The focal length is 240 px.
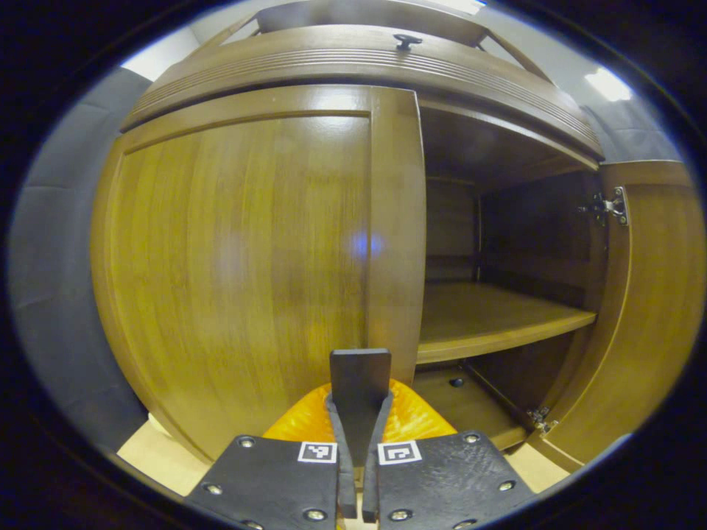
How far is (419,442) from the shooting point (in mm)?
60

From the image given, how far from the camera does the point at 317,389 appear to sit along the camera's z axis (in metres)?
0.127

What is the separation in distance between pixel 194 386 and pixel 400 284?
19.5 centimetres

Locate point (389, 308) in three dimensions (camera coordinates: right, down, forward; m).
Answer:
(0.023, 0.032, 0.147)

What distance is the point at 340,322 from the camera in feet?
0.479

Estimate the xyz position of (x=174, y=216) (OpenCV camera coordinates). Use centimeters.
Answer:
(-12.5, -4.0, 12.7)

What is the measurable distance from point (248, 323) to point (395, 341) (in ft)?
0.326

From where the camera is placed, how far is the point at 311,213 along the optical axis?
138 millimetres

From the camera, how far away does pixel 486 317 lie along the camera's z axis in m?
0.240

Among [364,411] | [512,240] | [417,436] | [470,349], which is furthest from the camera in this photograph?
[512,240]

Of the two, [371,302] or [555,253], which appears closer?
[371,302]

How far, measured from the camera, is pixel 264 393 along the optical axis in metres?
0.147

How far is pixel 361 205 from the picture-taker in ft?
0.460

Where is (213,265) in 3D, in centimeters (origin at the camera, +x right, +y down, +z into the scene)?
(-9.2, 0.0, 13.4)

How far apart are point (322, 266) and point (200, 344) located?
0.376 feet

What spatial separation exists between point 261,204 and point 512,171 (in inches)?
14.40

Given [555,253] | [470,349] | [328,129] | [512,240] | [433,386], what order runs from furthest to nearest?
[433,386] > [512,240] > [555,253] > [470,349] > [328,129]

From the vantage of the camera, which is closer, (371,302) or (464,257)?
(371,302)

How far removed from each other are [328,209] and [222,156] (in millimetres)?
88

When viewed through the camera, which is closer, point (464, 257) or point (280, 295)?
point (280, 295)

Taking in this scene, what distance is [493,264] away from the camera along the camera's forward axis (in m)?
0.468

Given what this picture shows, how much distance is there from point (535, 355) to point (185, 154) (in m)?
0.562

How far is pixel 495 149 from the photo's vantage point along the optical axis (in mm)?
213
